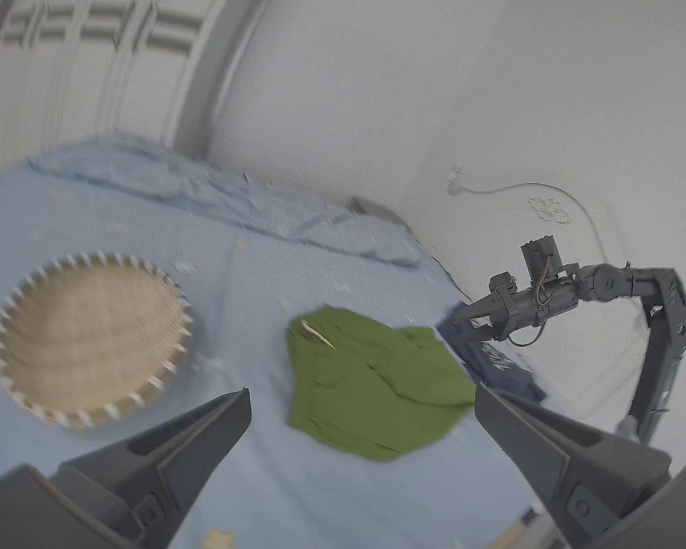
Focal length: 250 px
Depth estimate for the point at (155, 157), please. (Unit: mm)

about 727mm

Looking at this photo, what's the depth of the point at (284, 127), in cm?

about 150.9cm

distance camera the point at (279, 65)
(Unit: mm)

about 1265mm

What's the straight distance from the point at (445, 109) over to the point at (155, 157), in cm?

about 196.4cm

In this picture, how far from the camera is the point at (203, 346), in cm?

about 35.8cm

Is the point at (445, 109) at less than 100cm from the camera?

nope

